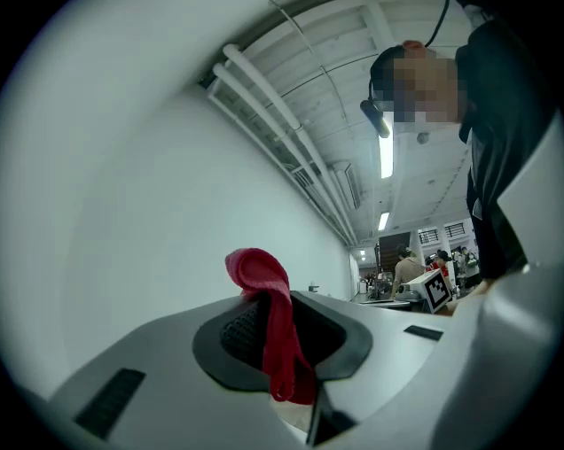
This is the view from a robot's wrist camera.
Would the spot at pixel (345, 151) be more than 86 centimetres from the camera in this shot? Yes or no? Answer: yes
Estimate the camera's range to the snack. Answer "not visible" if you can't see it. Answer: not visible
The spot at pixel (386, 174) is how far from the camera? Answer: 145 centimetres from the camera.
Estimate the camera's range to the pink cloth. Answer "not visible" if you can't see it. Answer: Estimated at 10 centimetres.
